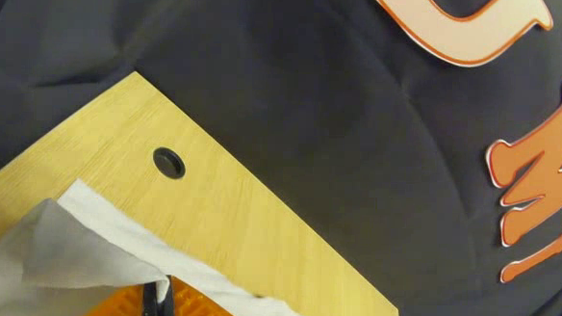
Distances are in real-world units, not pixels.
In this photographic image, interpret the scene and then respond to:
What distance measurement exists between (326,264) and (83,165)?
583 mm

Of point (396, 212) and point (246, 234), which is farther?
point (396, 212)

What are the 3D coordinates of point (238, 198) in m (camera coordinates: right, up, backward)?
(-0.073, -0.081, -0.536)

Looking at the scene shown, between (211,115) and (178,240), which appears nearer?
(178,240)

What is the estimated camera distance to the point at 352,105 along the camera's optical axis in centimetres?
51.6

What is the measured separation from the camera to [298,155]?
59.1 cm

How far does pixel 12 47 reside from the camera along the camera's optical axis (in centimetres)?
28.2

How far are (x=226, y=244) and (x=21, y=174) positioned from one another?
30.4 cm

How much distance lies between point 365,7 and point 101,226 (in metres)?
0.472

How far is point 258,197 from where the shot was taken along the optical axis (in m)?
0.596

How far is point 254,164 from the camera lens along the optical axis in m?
0.610

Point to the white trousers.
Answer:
(44, 269)

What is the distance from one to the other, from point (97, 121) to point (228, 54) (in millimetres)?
231

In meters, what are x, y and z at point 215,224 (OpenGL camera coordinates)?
(-0.093, -0.113, -0.441)

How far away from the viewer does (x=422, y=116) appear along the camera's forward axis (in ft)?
1.701

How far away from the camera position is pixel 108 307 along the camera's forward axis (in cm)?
9.2

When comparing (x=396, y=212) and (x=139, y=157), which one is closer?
(x=139, y=157)

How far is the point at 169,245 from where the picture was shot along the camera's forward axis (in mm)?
344

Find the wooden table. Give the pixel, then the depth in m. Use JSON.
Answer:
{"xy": [217, 211], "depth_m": 0.467}
